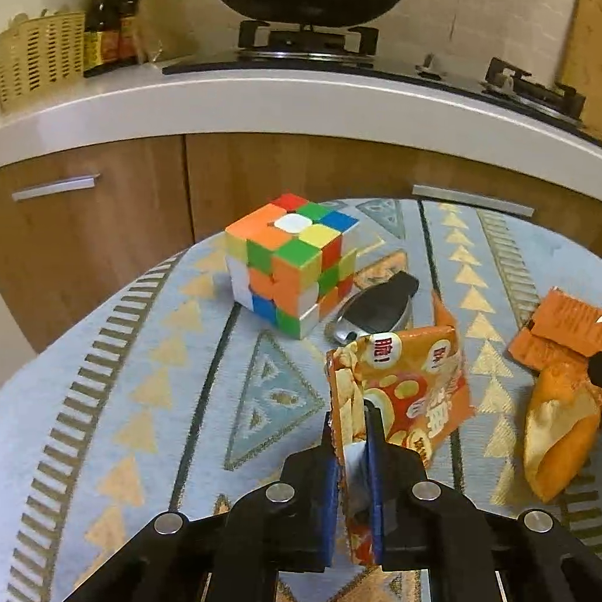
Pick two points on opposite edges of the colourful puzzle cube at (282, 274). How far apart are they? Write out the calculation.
Actual size ≈ 7.4 cm
Edge pixels: (267, 320), (308, 201)
Apparent size = √((308 − 267)² + (320 − 201)²) = 126 px
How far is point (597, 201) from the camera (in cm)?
34.2
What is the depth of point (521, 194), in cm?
34.2
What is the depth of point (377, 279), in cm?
24.9
